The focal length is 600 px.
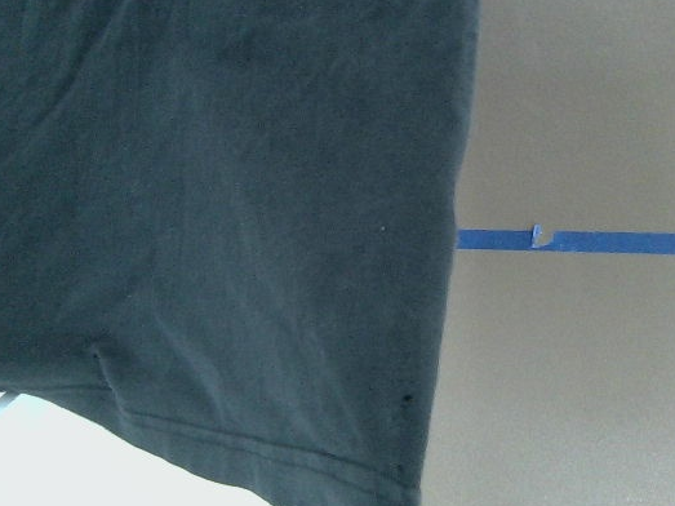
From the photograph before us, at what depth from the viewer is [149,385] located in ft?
0.889

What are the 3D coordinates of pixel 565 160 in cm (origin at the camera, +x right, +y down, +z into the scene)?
(11.1, -4.5, 28.6)

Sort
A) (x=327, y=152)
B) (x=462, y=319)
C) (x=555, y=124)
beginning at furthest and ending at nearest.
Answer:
(x=462, y=319) → (x=555, y=124) → (x=327, y=152)

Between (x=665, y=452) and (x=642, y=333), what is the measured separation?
5.9cm

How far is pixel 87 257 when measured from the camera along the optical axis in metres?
0.296

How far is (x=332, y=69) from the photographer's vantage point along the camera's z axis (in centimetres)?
27.0

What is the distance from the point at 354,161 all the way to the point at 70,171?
14.7 centimetres

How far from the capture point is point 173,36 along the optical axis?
29.4 cm

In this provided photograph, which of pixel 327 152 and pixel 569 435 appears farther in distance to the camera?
pixel 569 435

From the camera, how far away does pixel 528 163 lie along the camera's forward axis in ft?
0.952

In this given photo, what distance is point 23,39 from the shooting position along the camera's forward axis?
31.7cm

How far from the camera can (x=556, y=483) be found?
0.301 m

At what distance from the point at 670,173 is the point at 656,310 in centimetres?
6.5

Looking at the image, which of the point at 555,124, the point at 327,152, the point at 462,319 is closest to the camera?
the point at 327,152

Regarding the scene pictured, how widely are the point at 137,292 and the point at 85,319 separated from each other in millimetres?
28

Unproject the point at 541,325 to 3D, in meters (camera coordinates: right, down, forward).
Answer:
(0.102, 0.036, 0.296)

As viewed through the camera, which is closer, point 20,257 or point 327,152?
point 327,152

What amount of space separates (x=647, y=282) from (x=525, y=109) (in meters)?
0.102

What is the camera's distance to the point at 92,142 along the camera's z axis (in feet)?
0.990

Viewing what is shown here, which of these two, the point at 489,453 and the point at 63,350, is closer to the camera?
the point at 63,350

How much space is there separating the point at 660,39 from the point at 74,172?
0.290 meters

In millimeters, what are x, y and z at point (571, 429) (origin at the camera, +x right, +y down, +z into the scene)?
(117, 88, 297)

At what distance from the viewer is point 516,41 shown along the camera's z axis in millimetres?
286
